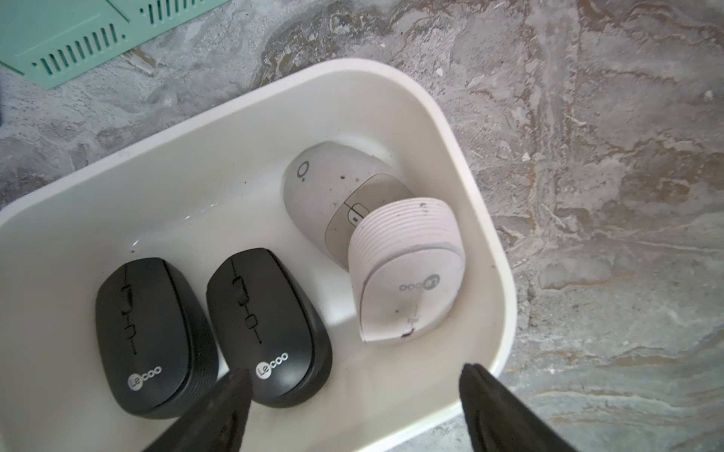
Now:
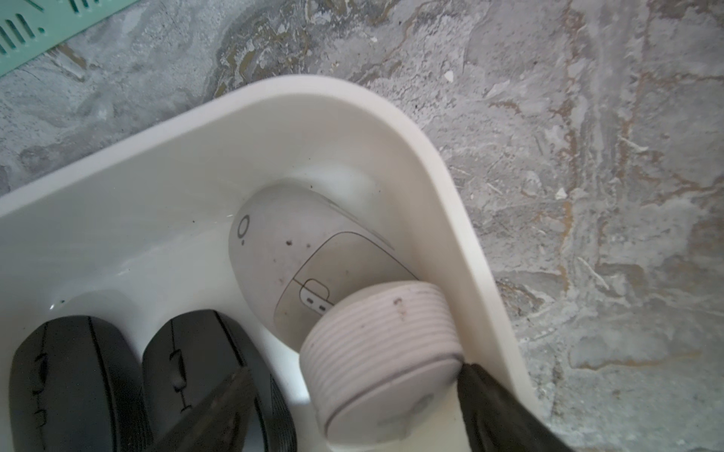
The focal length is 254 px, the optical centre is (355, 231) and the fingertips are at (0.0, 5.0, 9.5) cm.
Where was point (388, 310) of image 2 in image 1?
[416, 209]
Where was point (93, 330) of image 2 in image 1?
[167, 267]
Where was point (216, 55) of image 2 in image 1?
[261, 56]
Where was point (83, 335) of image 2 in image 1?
[159, 271]
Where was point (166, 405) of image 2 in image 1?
[232, 317]
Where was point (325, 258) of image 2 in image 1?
[368, 190]
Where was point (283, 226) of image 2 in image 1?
[338, 166]
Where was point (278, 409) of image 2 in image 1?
[319, 328]
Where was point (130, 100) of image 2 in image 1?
[191, 90]
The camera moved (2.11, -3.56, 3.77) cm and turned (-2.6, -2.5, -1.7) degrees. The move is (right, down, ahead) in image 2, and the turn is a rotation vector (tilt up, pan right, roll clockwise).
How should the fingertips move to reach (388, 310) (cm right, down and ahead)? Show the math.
In image 1: (416, 209)
Lens distortion: small
Corrected for the turn = (416, 209) rotated by (2.6, 2.5, 1.7) degrees = (429, 199)
Disparity in y = 199 - 310 = -111 px
Pixels from centre = 199 - 231 = -32 px
Depth = (focal length × move down - pixels from centre × move ahead) / disparity = (254 × (-3.56) - (-32) × 3.77) / (-111) = (-904.24 - (-120.64)) / (-111) = -783.6 / (-111) = 7.1 cm
Right of the camera = (x - centre x) × depth / focal length = (388 - 355) × 7.1 / 254 = 0.9 cm
Down from the camera = (y - centre y) × depth / focal length = (310 - 231) × 7.1 / 254 = 2.2 cm
Offset = (right, down, depth) - fingertips = (0.9, 2.2, 7.1) - (0.0, 5.0, 9.5) = (0.9, -2.8, -2.4) cm
Between the fingers? no
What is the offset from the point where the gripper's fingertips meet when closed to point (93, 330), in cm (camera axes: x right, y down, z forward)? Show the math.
In image 1: (167, 267)
Lens distortion: small
Corrected for the turn = (167, 267) rotated by (2.6, 2.5, 1.7) degrees = (184, 249)
Disparity in x = 184 - 93 = 91 px
Pixels from centre = 184 - 355 = -171 px
Depth = (focal length × move right - pixels from centre × move ahead) / disparity = (254 × 2.11 - (-171) × 3.77) / 91 = (535.94 - (-644.67)) / 91 = 1180.61 / 91 = 13.0 cm
Right of the camera ≈ -13.5 cm
Down from the camera ≈ 4.8 cm
Offset = (right, down, depth) - fingertips = (-13.5, 4.8, 13.0) - (0.0, 5.0, 9.5) = (-13.5, -0.2, 3.5) cm
Between the fingers? no
